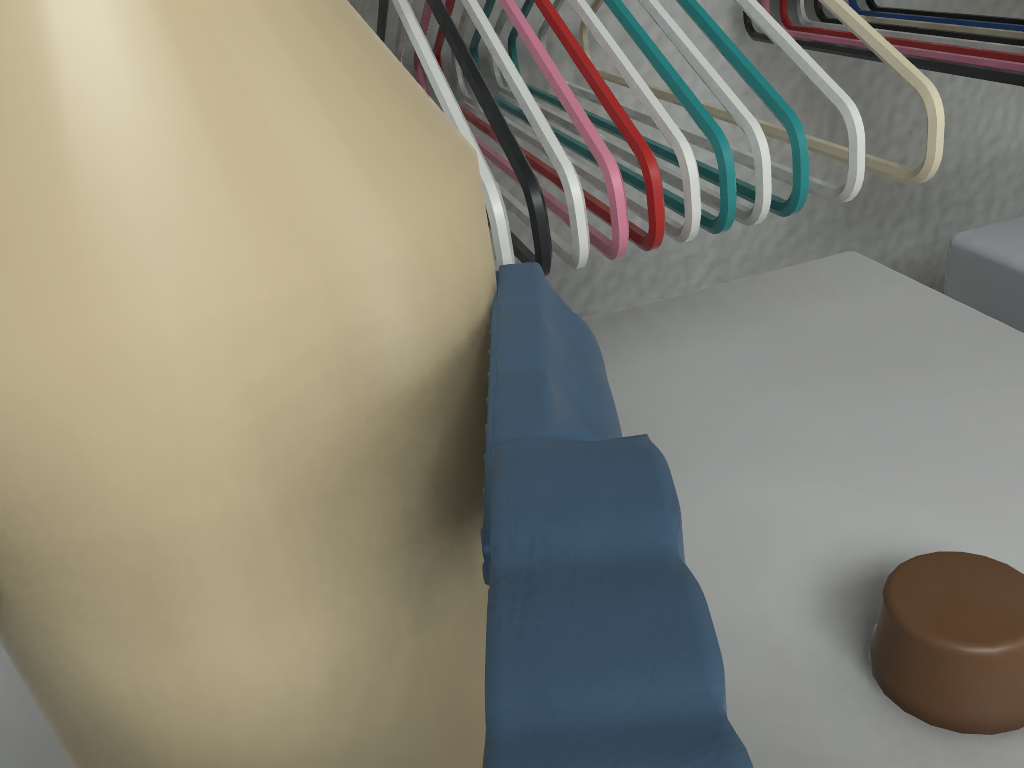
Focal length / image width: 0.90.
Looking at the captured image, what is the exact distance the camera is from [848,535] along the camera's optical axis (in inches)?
13.61

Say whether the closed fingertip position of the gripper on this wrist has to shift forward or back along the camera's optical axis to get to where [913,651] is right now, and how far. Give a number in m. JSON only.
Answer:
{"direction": "forward", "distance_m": 0.070}

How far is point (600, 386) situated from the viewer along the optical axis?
0.516 feet

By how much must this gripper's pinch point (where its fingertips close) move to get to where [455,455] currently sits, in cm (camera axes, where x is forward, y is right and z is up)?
(-3.4, -0.8, -2.0)

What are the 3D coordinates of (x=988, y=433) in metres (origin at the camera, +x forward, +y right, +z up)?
(0.389, 0.200, -0.021)

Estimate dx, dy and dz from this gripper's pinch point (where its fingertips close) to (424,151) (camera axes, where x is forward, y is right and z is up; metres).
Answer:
(-0.043, -0.012, 0.030)

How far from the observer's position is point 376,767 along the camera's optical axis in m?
0.168

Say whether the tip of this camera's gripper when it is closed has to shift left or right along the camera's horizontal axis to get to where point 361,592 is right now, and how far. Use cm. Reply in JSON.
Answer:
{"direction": "left", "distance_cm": 2.3}

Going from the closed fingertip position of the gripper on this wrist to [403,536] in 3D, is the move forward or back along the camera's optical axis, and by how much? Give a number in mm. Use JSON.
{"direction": "back", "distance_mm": 39}

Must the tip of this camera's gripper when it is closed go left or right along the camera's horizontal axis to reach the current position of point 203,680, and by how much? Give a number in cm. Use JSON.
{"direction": "left", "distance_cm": 4.8}

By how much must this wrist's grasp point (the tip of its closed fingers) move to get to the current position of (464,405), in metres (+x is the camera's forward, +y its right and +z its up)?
(-0.033, -0.006, -0.012)

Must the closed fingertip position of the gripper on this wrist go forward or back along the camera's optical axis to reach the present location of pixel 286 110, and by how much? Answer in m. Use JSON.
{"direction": "back", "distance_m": 0.060}

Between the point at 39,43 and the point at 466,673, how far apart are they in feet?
0.409

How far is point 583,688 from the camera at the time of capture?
82 millimetres

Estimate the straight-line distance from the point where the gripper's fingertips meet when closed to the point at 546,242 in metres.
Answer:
0.135

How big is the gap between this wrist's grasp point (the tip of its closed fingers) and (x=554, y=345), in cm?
4.0

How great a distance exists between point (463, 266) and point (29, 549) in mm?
80

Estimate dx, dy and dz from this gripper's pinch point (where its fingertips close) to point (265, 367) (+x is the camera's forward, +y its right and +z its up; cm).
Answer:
(-6.3, -3.3, -0.6)

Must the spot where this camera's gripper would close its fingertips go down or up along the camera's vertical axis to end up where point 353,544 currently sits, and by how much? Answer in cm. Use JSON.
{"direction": "down", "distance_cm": 3.4}

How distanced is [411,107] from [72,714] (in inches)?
4.74
